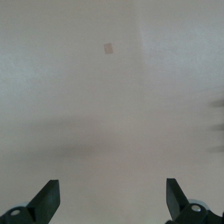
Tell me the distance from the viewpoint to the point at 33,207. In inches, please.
4.6 in
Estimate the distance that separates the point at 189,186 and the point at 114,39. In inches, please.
21.2 in
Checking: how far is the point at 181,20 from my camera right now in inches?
20.3 in
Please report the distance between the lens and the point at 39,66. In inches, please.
22.3 in
